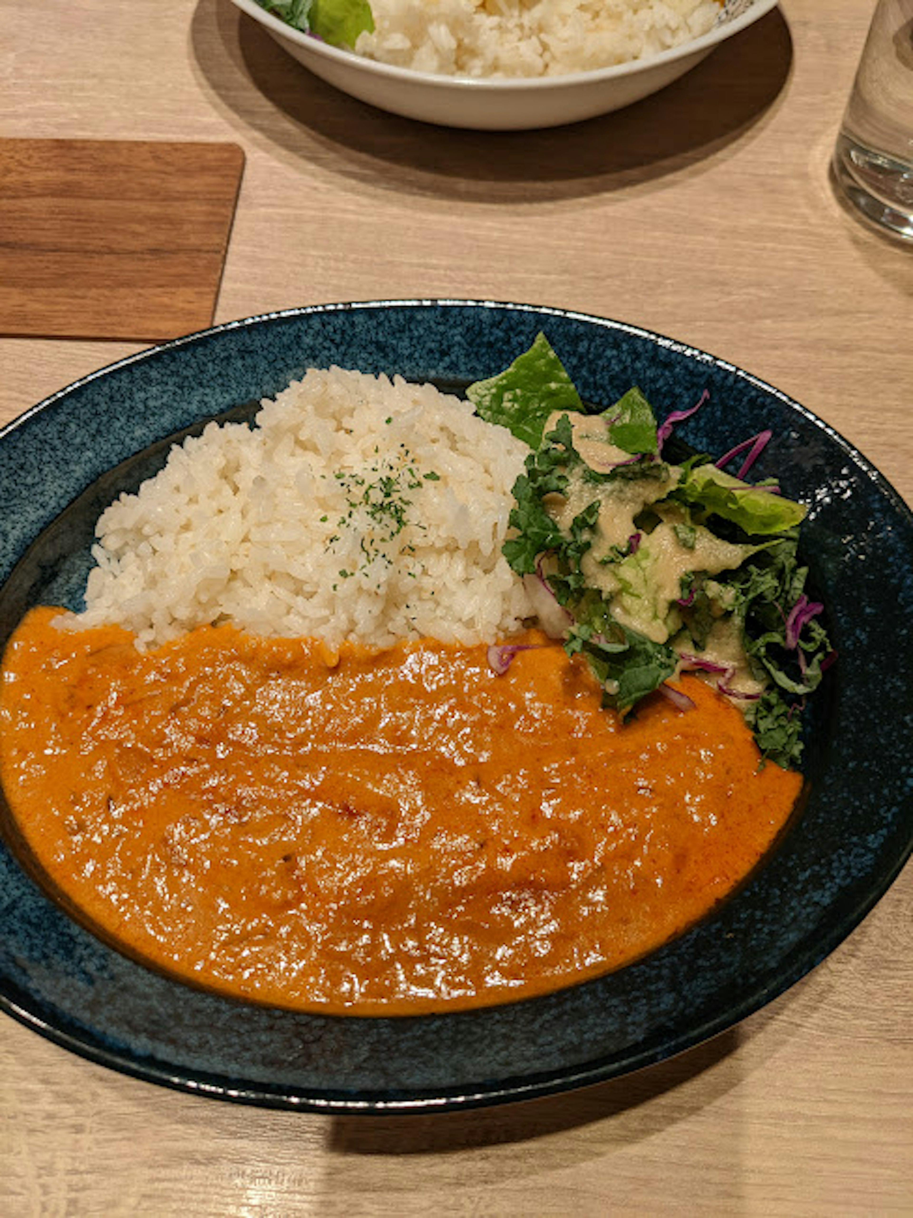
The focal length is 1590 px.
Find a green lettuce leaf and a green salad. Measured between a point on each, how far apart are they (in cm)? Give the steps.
Green lettuce leaf: at (738, 501), depth ≈ 43.7 cm
Green salad: at (658, 554), depth ≈ 43.9 cm
Difference across the image ≈ 2.6 cm
Depth difference = 43.9 - 43.7 = 0.2 cm
Distance = sqrt(difference across the image^2 + depth difference^2) = sqrt(2.6^2 + 0.2^2) = 2.6 cm
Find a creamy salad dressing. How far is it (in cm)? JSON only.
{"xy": [653, 550], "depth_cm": 43.9}
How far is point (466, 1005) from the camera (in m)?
0.386
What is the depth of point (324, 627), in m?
0.452
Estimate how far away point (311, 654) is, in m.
0.449
